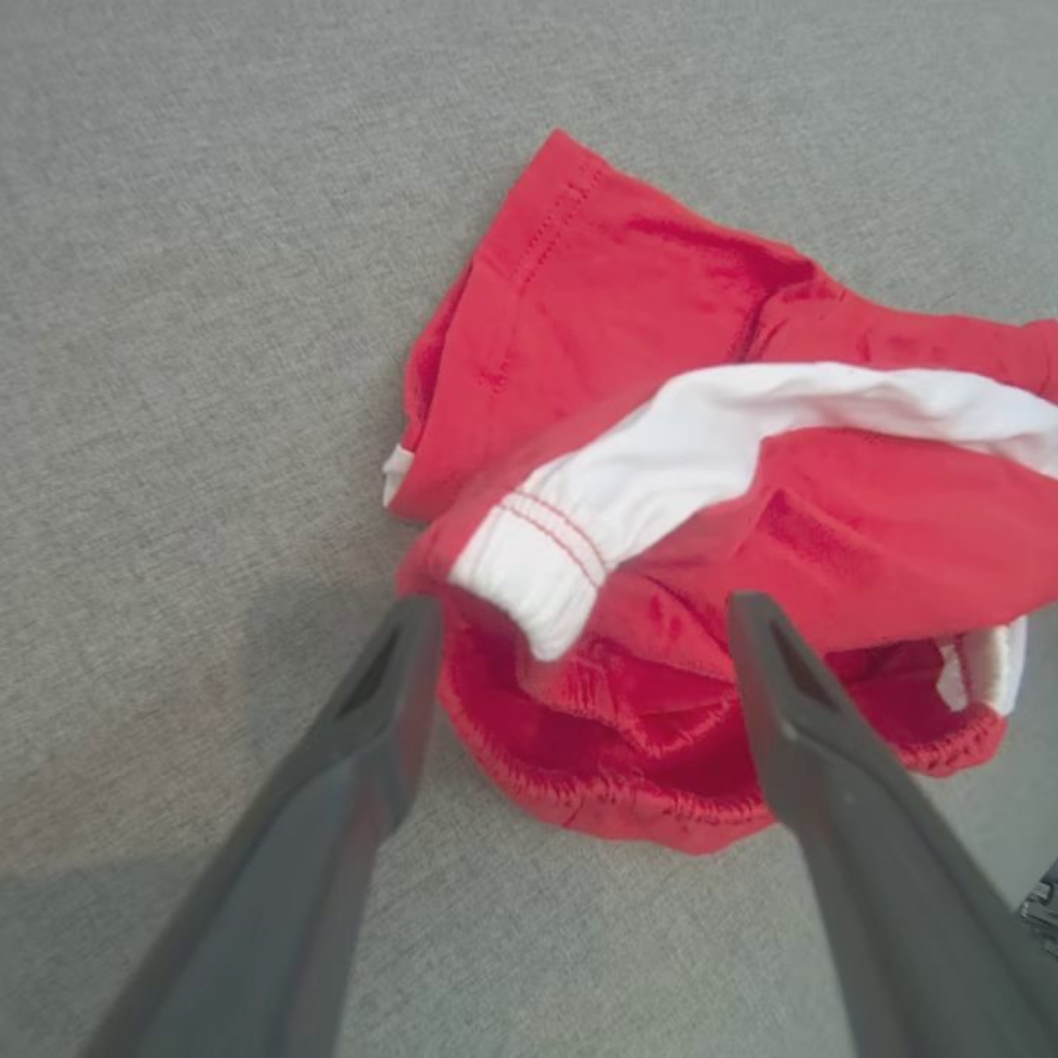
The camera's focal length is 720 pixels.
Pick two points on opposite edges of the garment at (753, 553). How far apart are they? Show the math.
True span ≈ 16.5 cm
Endpoints: (409, 420), (1023, 658)
Span in pixels = √((1023 - 409)² + (658 - 420)²) = 659 px
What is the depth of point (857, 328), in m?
0.223
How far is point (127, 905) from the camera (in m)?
0.148
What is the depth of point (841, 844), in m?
0.069
